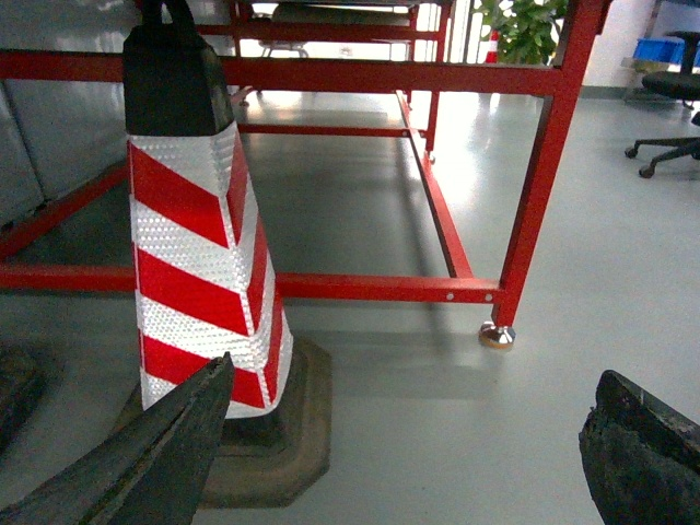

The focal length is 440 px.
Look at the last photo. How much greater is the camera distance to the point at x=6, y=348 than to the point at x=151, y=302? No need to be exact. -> approx. 26 cm
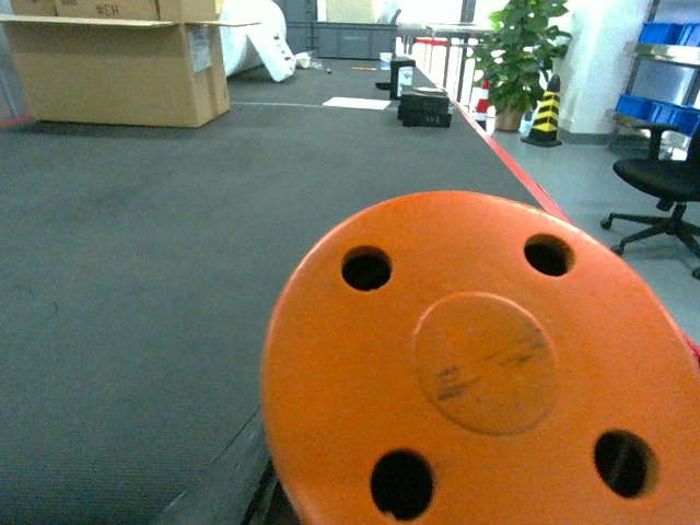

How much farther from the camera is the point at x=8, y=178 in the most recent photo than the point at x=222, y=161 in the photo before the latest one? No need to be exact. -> 29 cm
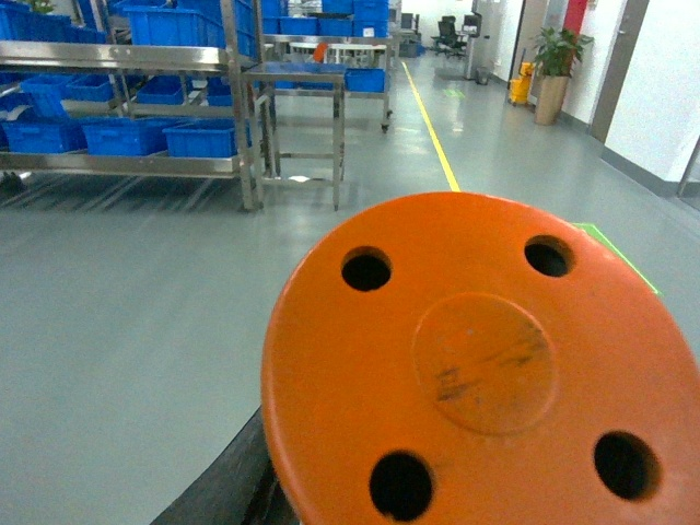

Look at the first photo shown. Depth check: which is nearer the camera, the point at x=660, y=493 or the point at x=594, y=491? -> the point at x=660, y=493
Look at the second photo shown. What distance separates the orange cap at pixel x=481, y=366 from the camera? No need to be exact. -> approx. 7 cm
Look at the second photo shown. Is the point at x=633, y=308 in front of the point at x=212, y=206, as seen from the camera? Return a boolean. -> true
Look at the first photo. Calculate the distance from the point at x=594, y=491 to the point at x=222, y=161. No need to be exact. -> approx. 51 cm
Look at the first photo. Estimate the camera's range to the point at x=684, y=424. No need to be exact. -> approx. 8 cm
